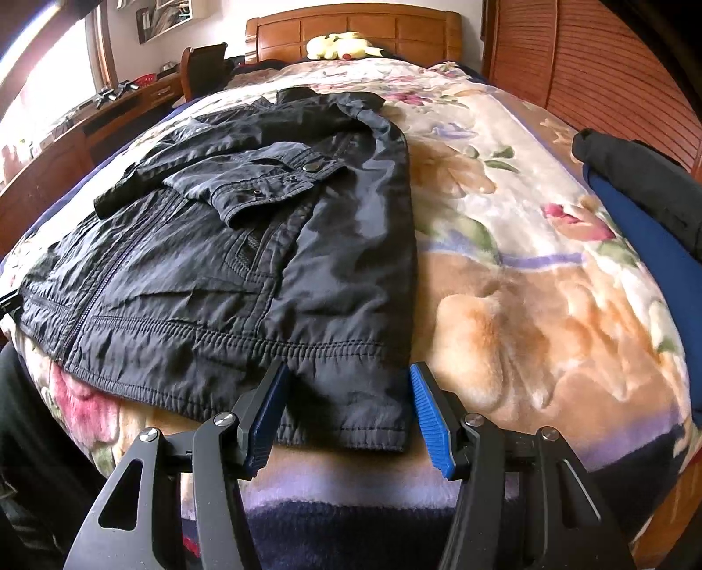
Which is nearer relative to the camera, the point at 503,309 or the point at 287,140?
the point at 503,309

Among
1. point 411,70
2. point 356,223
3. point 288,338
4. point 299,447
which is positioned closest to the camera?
point 299,447

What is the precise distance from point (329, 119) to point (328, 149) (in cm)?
7.5

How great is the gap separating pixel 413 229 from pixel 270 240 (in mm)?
100

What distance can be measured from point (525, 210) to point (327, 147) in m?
0.238

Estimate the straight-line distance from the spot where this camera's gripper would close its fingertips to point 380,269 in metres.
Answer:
0.058

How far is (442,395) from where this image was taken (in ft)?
0.294

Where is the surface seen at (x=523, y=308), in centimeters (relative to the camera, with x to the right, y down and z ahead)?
(10.7, 0.8, 14.6)

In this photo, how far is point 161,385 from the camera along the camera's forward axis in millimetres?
105

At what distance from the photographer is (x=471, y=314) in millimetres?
136

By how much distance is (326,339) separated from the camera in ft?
0.406

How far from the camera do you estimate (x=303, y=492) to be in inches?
3.43

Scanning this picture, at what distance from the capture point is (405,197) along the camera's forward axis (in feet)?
0.689

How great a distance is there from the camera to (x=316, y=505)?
8.3 centimetres

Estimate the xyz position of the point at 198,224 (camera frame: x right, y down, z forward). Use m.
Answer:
(-0.126, -0.058, 0.195)

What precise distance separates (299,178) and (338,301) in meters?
0.153

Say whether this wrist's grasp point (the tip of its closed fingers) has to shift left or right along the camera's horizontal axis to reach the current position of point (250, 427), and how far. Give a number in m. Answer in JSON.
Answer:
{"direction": "left", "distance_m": 0.030}

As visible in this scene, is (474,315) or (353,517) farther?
(474,315)

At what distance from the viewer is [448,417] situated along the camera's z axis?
7.5 cm

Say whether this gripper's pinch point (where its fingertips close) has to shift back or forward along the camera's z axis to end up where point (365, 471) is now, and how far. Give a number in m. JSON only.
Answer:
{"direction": "back", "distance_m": 0.037}

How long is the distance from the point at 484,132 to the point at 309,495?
53.9 cm

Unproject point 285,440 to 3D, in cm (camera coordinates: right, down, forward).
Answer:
(-2.8, 6.1, 10.1)

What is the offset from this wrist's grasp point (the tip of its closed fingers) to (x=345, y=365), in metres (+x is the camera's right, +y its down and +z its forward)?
(-0.003, -0.006, -0.015)

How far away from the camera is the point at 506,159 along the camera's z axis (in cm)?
32.0

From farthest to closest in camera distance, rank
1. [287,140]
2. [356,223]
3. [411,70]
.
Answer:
[411,70], [287,140], [356,223]

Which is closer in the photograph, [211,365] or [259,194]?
[211,365]

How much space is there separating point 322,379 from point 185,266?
0.120 meters
